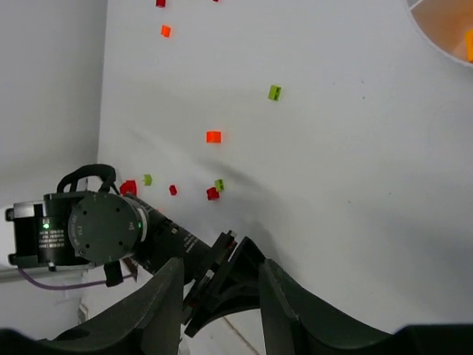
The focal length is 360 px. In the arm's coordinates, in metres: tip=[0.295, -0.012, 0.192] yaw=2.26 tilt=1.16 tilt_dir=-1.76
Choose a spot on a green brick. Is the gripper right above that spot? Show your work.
Green brick: pixel (276, 89)
Where the gripper would land: (447, 232)
Offset right in the image ≈ -0.178 m
Offset up in the image ≈ 0.144 m
Image right, in the arm's axes = (cos(yaw), sin(yaw)) = (cos(2.26), sin(2.26)) = (-0.636, 0.772)
Image up, in the arm's axes = (-sin(yaw), cos(yaw)) = (-0.772, -0.636)
Move = offset right · image right + offset up · image up = -0.178 · (-0.636, 0.772) + 0.144 · (-0.772, -0.636) = (0.002, -0.229) m
Goal = tip + move = (0.295, -0.012) + (0.002, -0.229) = (0.297, -0.241) m
Length of the move = √(0.002² + (-0.229)²) = 0.229 m
Lined up (within 0.02 m)? 0.229 ≥ 0.02, so no
